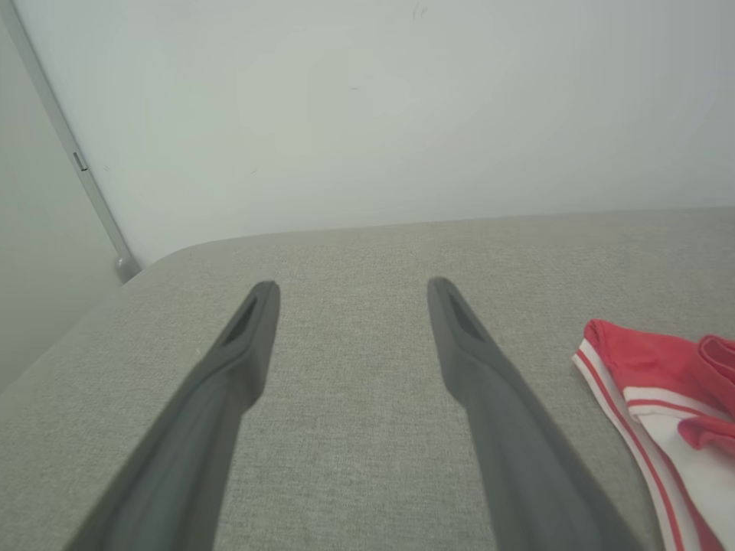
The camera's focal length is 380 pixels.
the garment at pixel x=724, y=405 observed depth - 7.1 inches.
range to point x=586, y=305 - 12.0 inches.
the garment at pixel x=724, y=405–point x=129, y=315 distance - 19.3 inches.
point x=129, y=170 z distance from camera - 30.4 inches.
